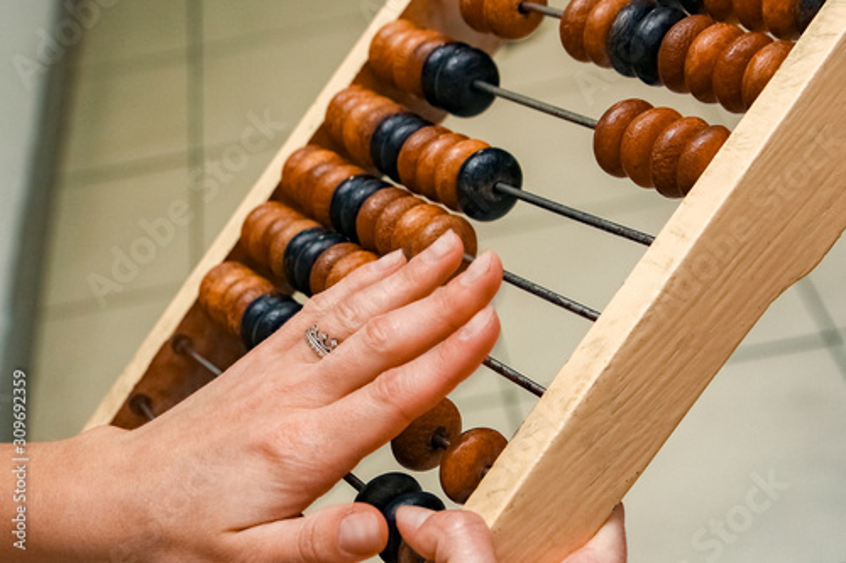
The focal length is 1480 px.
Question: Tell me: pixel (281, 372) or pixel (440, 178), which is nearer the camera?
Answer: pixel (281, 372)

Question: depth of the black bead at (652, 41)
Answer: ~51.9 cm

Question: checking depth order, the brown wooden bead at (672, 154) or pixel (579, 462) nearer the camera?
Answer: pixel (579, 462)

